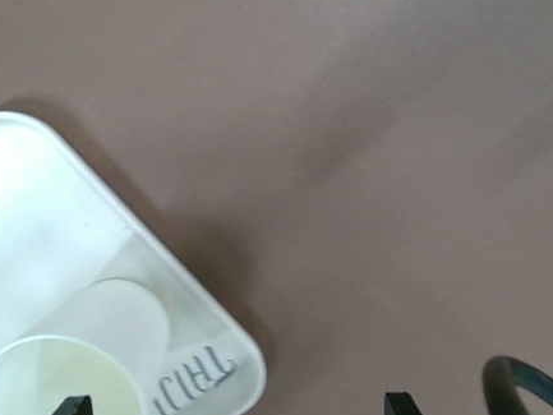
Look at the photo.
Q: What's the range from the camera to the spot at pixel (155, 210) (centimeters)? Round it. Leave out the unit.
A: 27
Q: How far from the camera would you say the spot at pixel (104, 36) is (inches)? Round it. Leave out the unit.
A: 10
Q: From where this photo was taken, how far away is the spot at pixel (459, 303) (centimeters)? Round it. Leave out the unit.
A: 28
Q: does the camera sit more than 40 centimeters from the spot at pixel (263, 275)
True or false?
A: False
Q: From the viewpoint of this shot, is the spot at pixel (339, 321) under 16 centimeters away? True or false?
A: False
